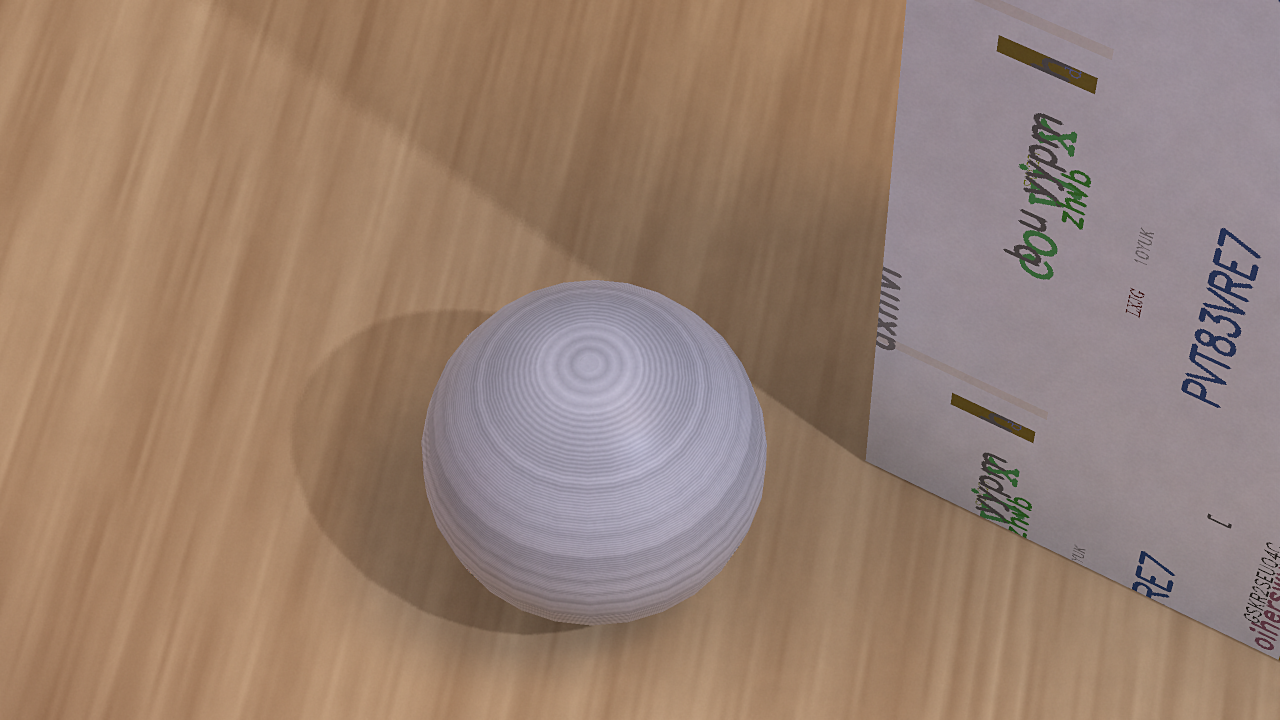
- I want to know how far the spot at pixel (1143, 546) is from the camera.
- 54.1 cm
- Distance of the ball at (594, 453) from the lens?
- 51.0 cm
- Which is closer: the spot at pixel (1219, 110), the spot at pixel (94, 487)?
- the spot at pixel (1219, 110)
- How much distance separates the camera from the spot at pixel (1115, 40)?
- 43.9 cm
- Out of the spot at pixel (1134, 178) and the spot at pixel (547, 288), which one is the farther away?
- the spot at pixel (547, 288)
